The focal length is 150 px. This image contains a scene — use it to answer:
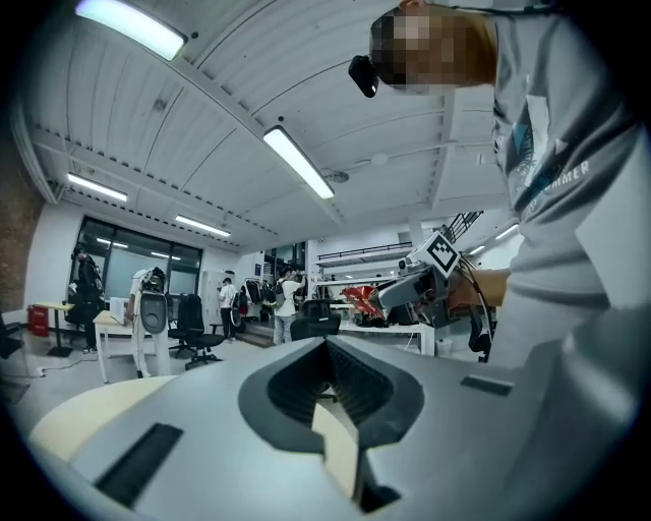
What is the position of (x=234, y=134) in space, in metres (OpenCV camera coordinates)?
(-1.069, -1.491, 1.353)

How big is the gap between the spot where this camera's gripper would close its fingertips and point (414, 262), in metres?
0.234

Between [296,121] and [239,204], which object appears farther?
[239,204]

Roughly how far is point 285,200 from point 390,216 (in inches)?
88.88

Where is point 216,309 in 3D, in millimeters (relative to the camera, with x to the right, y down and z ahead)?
(-3178, 1449, 3826)

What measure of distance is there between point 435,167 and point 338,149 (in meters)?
1.588

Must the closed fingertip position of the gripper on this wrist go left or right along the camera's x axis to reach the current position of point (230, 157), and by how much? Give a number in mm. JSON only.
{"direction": "left", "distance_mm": 1296}

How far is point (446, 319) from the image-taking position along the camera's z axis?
0.227 m

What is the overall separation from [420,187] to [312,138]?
2.105m

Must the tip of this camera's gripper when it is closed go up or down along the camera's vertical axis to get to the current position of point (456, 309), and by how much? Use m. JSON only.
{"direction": "down", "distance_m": 0.038}

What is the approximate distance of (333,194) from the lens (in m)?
2.100

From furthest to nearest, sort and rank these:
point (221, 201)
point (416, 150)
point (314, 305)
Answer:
1. point (221, 201)
2. point (416, 150)
3. point (314, 305)

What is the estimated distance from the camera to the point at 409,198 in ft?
9.148

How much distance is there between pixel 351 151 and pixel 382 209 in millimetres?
1757

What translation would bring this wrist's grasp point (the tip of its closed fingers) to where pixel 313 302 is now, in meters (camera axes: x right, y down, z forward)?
(-0.100, 0.302, 1.147)

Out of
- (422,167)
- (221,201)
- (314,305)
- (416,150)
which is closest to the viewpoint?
(314,305)

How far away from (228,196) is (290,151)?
187.3cm

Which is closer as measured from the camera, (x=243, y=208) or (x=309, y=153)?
(x=309, y=153)

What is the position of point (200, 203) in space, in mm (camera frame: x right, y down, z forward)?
(-2465, -1146, 2457)

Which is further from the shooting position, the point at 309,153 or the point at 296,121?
the point at 309,153

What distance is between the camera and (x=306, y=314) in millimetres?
1229

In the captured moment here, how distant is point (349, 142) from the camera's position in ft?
5.340

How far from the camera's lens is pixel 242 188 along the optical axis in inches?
92.05

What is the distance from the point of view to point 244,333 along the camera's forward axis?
3985mm

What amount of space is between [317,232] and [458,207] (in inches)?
131.05

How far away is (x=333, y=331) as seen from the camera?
4.414ft

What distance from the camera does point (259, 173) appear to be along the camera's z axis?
80.79 inches
